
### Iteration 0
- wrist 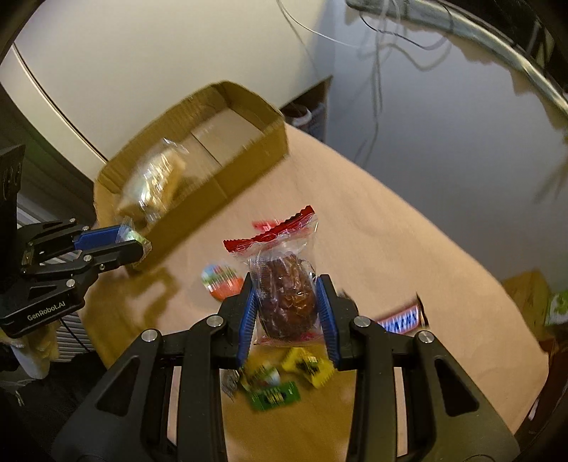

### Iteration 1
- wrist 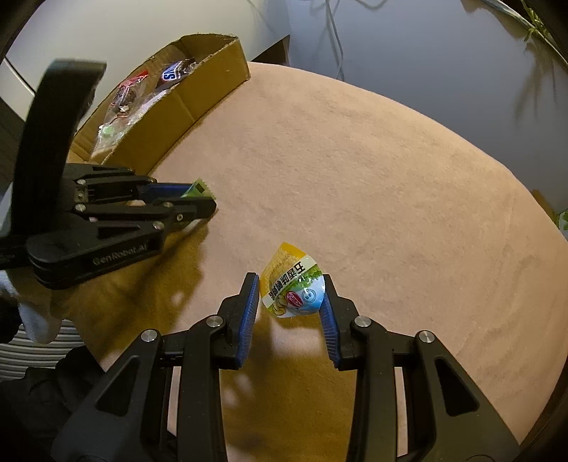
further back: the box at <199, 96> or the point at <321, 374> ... The box at <199, 96>.
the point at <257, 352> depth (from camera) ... 14.2 centimetres.
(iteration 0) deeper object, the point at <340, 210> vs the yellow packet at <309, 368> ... The point at <340, 210>.
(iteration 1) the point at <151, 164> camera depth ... 20.4 centimetres.
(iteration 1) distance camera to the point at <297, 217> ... 17.0 centimetres.
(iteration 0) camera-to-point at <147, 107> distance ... 26.3 centimetres.
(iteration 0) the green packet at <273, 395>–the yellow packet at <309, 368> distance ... 4.7 centimetres.
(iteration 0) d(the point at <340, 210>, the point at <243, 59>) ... 34.9 centimetres.
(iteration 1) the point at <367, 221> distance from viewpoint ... 16.1 centimetres.
